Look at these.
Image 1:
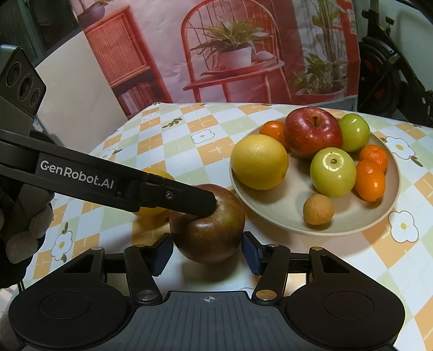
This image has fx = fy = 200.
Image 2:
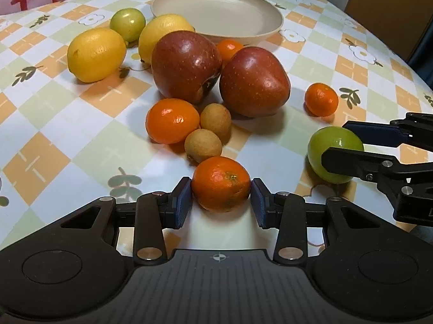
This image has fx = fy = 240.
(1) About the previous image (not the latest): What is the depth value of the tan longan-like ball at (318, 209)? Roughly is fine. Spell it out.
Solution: One hundred fifty millimetres
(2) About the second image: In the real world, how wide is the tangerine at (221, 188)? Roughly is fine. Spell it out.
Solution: Thirty-six millimetres
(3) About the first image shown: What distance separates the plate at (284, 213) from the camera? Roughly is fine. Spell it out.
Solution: One hundred eighty-four millimetres
